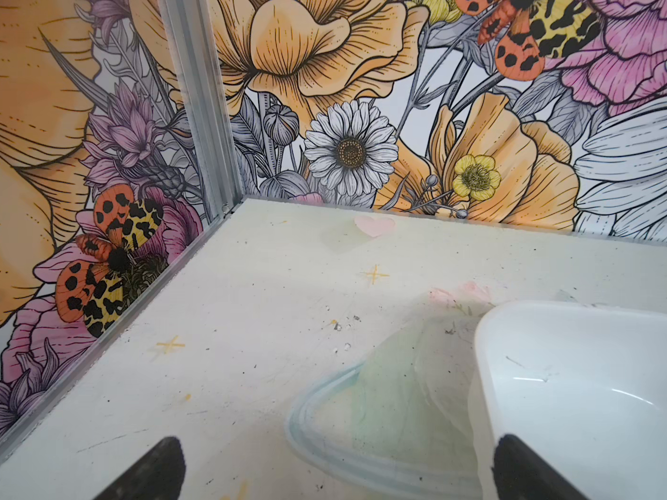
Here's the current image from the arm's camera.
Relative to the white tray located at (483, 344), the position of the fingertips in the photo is lower.
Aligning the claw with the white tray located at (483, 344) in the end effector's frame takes 83 mm right and 27 mm down.
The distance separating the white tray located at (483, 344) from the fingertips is 120 mm.
